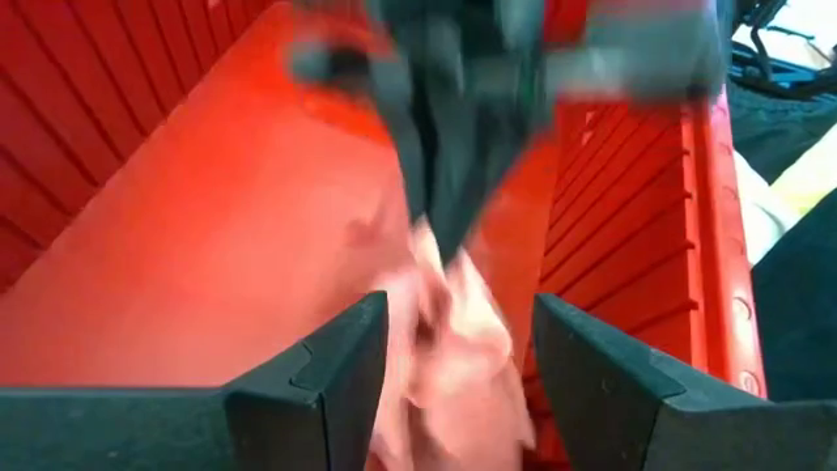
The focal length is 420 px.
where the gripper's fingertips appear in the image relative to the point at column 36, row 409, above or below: above
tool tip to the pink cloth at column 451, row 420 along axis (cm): 9.5
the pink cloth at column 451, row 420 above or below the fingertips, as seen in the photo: below
